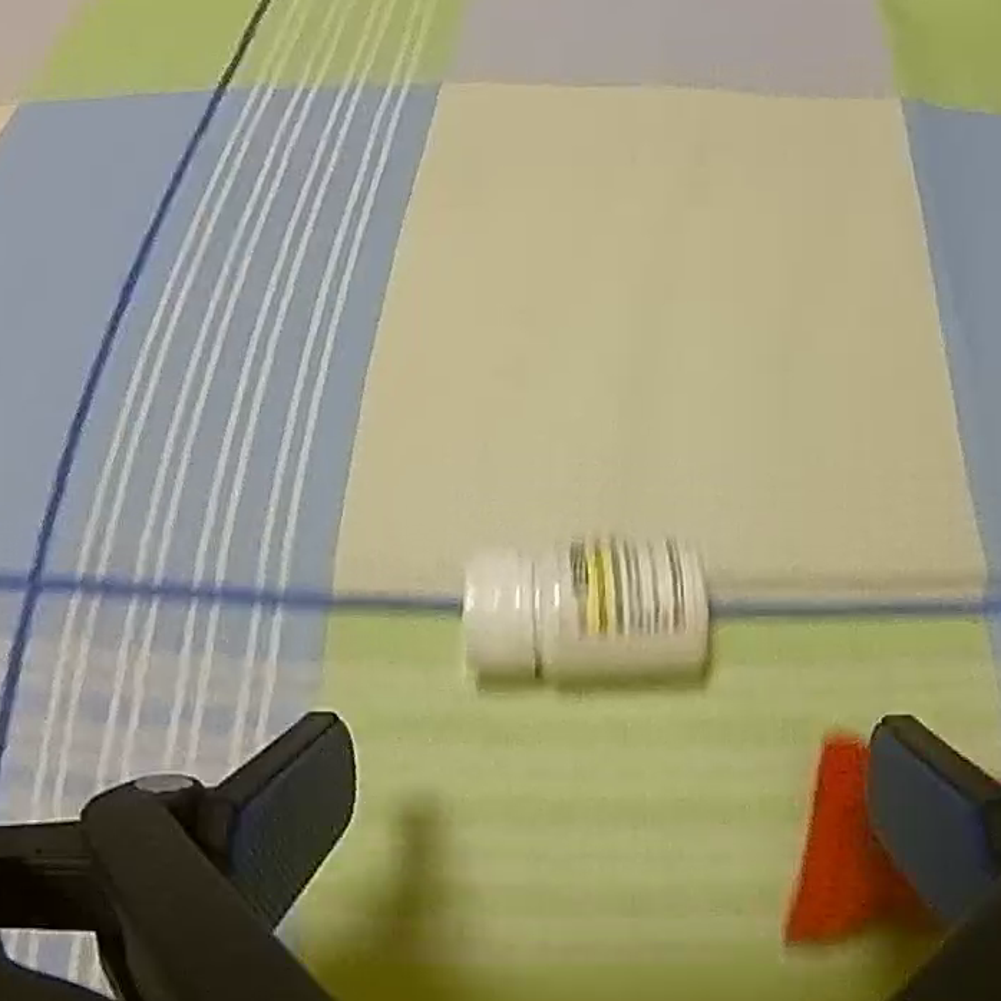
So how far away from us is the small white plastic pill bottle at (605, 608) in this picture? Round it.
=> 20 cm.
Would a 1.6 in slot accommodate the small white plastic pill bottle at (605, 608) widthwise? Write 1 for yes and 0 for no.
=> 1
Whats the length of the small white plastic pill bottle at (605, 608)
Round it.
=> 5 cm.
